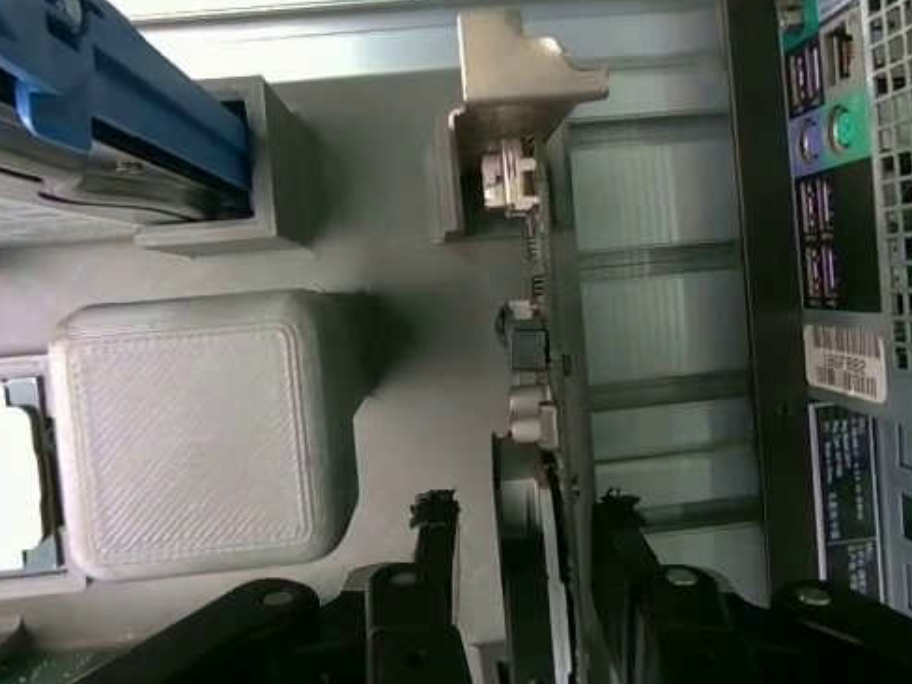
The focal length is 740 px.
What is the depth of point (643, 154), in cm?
22.2
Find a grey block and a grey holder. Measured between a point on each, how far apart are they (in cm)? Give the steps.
Grey block: at (200, 427), depth ≈ 7.3 cm
Grey holder: at (451, 195), depth ≈ 17.4 cm
Gap in the image plane ≈ 4.3 cm
Depth gap = 17.4 - 7.3 = 10.1 cm
Straight-line distance = √(gap in the image plane² + depth gap²) = √(4.3² + 10.1²) = 11.0 cm
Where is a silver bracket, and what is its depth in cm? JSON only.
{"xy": [520, 81], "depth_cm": 9.6}
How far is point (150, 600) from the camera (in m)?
0.211
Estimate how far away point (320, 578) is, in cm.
21.6
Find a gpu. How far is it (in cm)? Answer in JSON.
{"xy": [542, 408], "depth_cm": 14.1}
